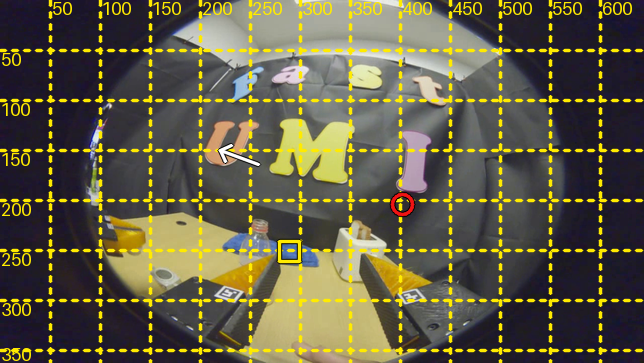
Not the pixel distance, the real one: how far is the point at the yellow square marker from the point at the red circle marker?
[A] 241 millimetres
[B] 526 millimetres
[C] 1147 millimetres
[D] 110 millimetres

B

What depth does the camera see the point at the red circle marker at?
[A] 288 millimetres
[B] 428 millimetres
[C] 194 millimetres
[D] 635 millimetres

D

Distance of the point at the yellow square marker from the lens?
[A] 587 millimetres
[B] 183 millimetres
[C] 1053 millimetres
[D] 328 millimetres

A

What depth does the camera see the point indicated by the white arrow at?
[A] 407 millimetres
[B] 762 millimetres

B

